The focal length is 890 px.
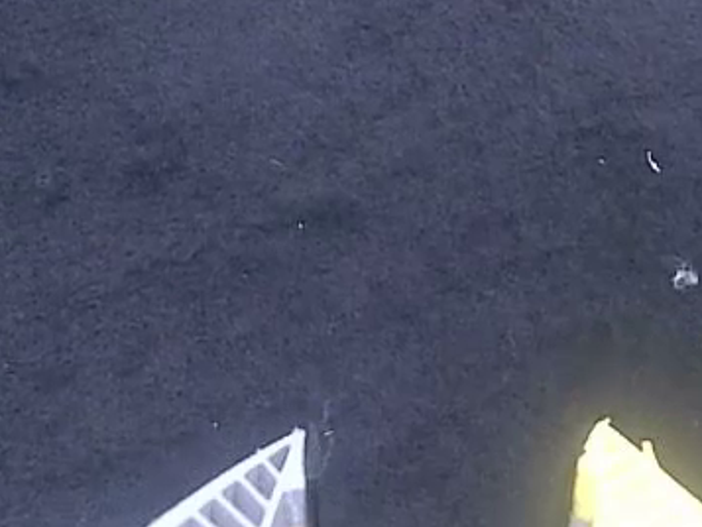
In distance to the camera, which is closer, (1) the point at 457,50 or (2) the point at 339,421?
(2) the point at 339,421

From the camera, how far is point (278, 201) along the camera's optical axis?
0.24 m

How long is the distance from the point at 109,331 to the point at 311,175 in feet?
0.22

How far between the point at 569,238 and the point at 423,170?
4.7 centimetres

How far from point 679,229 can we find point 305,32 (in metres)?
0.13

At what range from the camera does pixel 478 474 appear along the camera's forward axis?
22.2 cm

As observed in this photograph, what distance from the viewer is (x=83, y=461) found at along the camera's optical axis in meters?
0.20

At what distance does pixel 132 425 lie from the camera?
20.4 cm

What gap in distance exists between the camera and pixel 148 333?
213 millimetres

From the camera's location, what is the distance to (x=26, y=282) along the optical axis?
210mm

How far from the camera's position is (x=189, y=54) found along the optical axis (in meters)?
0.24

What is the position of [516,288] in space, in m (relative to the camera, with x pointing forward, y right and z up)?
(0.246, 0.046, -0.007)

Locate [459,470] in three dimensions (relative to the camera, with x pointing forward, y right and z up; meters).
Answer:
(0.221, 0.027, -0.052)

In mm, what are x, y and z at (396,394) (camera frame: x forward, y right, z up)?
(224, 11, -33)

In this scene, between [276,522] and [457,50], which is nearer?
[276,522]

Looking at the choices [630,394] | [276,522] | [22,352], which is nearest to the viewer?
[276,522]

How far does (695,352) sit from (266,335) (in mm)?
126

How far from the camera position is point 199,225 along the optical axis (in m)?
0.23

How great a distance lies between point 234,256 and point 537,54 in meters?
0.12

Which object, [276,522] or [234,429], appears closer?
[276,522]

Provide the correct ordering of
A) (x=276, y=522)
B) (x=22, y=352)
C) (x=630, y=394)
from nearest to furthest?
(x=276, y=522) → (x=22, y=352) → (x=630, y=394)

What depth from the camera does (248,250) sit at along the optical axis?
9.00 inches
